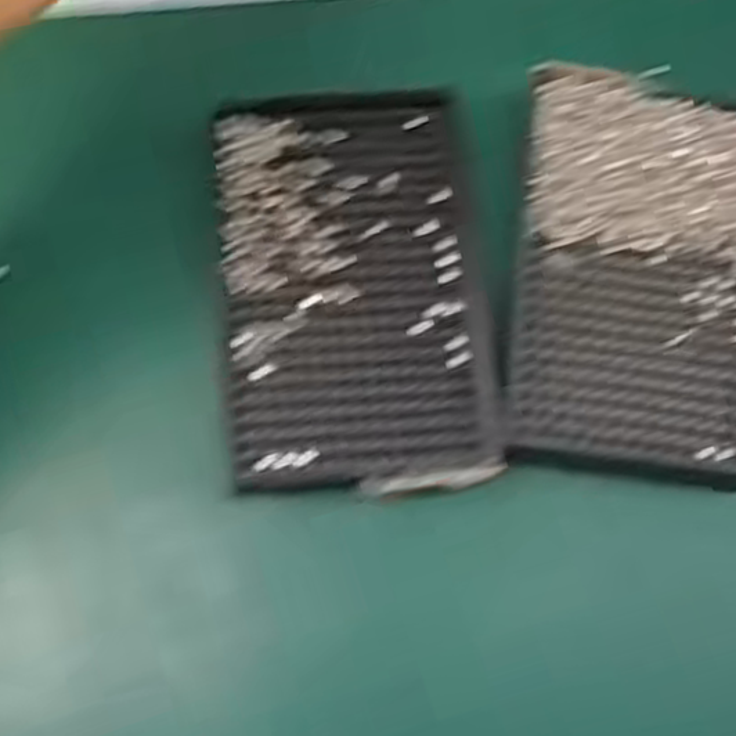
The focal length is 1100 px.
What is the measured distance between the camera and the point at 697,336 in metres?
0.38

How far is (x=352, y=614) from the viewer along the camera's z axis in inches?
22.27

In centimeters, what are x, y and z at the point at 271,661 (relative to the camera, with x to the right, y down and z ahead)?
(-4.9, 14.7, 56.7)

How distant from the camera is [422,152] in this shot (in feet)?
1.28

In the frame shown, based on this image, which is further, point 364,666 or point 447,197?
point 364,666

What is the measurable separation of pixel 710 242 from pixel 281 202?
6.04 inches

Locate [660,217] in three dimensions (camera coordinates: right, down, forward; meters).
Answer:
(0.104, -0.054, 0.392)

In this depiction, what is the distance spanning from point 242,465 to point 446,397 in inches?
2.77

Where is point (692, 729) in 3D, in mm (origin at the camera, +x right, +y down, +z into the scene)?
(143, 159, 502)

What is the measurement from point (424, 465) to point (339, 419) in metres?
0.03

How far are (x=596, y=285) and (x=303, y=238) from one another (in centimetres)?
10.4

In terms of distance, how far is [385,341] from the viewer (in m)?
0.37

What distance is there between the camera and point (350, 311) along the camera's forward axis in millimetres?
374

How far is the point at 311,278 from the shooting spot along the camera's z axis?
375mm

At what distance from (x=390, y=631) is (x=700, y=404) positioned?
0.24 metres

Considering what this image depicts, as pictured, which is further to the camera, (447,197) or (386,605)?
(386,605)

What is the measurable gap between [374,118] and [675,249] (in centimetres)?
11.6

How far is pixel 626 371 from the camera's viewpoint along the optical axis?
373mm

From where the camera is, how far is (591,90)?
395 mm

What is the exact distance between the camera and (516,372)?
367 millimetres
